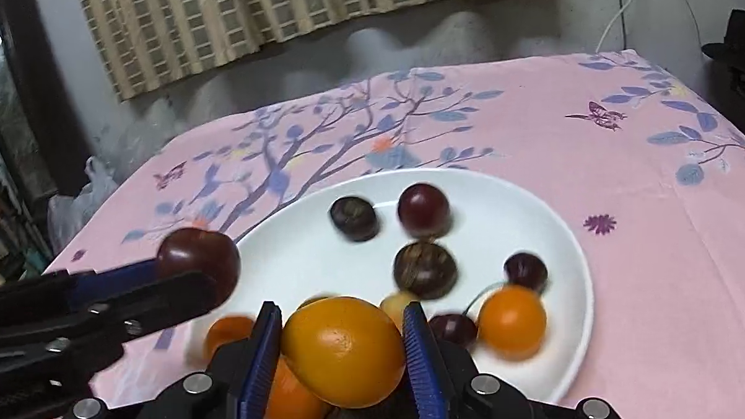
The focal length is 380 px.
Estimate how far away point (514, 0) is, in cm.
82.2
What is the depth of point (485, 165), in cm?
34.6
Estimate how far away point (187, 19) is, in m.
0.889
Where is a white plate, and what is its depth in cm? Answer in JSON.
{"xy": [294, 256], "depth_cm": 30.8}
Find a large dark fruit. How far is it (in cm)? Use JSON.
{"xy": [425, 211], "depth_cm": 27.1}
